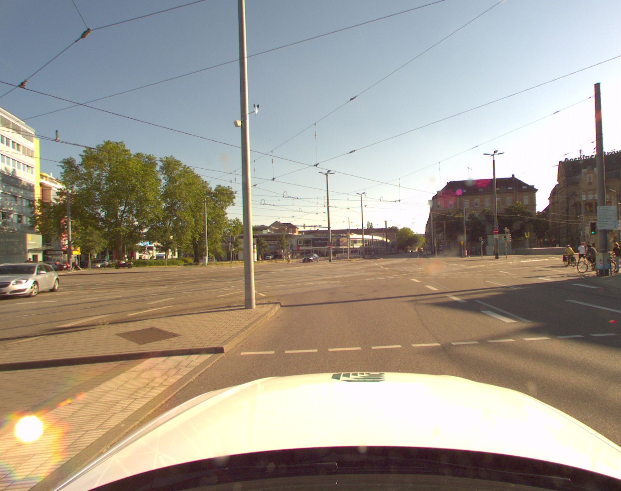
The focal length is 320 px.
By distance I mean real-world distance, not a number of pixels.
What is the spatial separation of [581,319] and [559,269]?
18.0m

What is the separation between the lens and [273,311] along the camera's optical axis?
838 cm

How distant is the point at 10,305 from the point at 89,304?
3.22 meters

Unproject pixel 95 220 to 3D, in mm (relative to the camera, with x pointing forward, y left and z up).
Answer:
(62856, 37092, 4370)

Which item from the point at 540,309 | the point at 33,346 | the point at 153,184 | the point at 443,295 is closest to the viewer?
the point at 33,346

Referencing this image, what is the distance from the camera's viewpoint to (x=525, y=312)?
749 cm

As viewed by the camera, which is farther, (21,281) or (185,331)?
(21,281)

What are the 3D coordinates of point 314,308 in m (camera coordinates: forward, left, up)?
(9.17, -0.18, -1.75)

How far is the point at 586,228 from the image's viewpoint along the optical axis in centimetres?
2270

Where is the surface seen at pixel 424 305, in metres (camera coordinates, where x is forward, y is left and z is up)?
(9.20, -3.42, -1.74)

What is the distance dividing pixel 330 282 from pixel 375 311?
8.05m

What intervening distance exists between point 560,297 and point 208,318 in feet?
35.1

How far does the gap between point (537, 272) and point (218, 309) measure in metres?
19.3

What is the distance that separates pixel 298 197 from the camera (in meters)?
22.6

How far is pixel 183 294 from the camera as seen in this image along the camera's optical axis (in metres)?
14.3

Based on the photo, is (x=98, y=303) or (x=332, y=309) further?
(x=98, y=303)

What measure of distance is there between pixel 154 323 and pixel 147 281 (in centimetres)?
1820

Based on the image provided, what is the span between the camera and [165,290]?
16.1m

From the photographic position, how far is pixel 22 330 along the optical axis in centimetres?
810

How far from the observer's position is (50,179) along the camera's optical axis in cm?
7156

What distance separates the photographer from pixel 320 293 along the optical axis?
1234cm

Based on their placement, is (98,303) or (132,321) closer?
(132,321)

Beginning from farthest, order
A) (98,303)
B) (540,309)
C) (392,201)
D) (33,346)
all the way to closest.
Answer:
(392,201)
(98,303)
(540,309)
(33,346)
